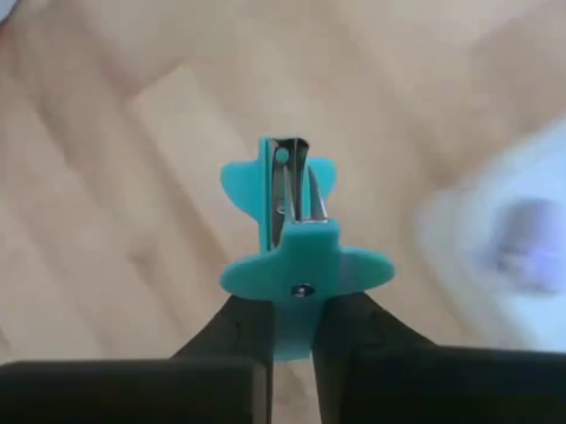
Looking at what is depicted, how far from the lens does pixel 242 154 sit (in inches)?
8.88

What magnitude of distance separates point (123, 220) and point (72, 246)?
0.04 meters

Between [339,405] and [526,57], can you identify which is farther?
[526,57]

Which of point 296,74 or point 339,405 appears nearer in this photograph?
point 339,405

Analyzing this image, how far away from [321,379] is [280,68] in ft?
0.62

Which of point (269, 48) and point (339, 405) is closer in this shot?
point (339, 405)

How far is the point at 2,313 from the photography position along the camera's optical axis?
0.719 feet

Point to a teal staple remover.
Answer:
[288, 212]

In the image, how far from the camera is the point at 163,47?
0.736 ft

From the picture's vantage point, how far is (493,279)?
0.749ft

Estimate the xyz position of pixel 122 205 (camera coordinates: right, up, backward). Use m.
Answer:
(-0.097, 0.004, -0.223)

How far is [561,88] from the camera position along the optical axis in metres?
0.23

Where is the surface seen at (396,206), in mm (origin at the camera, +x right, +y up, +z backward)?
(66, 3, -230)

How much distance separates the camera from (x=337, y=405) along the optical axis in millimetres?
69

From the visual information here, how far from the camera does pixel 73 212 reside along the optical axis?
0.22 metres

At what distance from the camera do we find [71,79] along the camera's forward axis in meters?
0.22

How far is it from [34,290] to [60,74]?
0.13m

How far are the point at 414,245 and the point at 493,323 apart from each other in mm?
63
